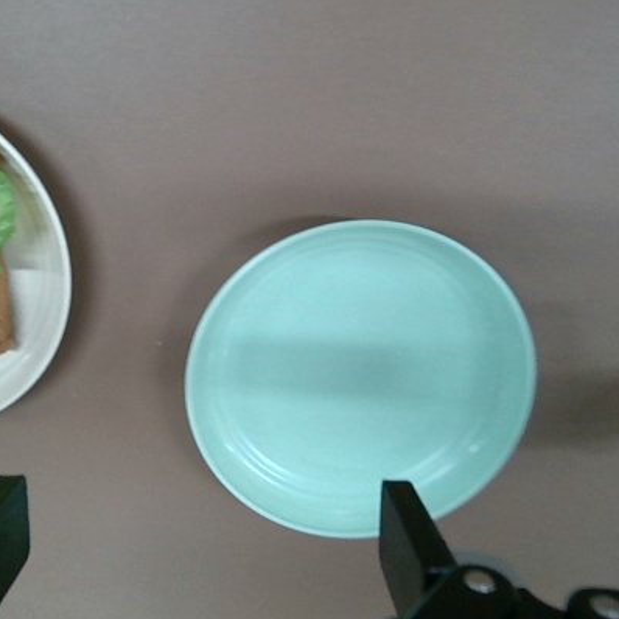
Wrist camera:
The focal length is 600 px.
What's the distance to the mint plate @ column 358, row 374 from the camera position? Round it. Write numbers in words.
thirty-seven centimetres
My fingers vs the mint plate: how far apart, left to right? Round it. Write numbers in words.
right: eight centimetres
